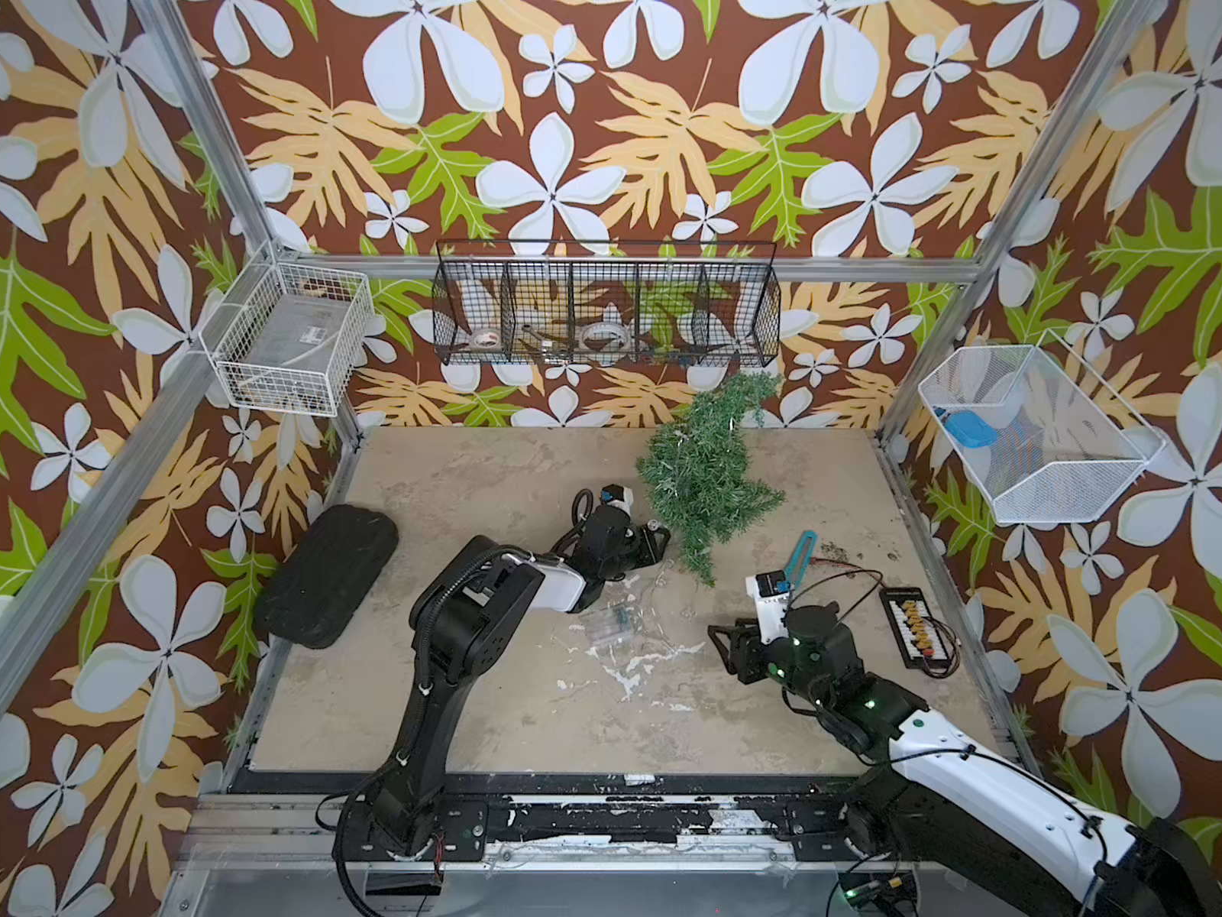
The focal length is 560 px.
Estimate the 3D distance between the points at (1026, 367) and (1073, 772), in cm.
59.3
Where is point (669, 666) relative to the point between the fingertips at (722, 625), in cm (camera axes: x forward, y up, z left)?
6.3, -8.2, 7.0
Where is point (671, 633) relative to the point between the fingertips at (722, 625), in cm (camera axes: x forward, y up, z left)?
10.4, -3.8, 6.1
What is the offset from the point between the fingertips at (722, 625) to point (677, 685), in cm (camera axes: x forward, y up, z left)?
4.7, -10.6, 5.9
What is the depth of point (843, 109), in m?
0.782
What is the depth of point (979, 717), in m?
0.868
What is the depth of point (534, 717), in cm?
85.8
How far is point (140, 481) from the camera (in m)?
0.636
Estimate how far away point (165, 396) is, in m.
0.702
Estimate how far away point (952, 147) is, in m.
0.820
